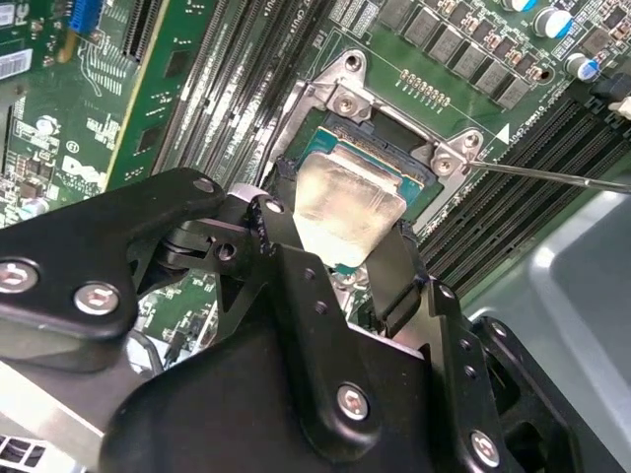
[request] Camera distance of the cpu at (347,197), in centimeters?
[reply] Around 14.2 centimeters
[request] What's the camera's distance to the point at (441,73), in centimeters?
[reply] Around 13.9 centimeters
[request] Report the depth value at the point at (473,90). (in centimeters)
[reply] Around 14.2 centimeters
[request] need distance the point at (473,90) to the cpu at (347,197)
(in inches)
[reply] Around 2.4 inches
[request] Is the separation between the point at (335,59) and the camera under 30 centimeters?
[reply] Yes
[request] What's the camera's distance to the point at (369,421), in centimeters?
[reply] Around 6.1 centimeters
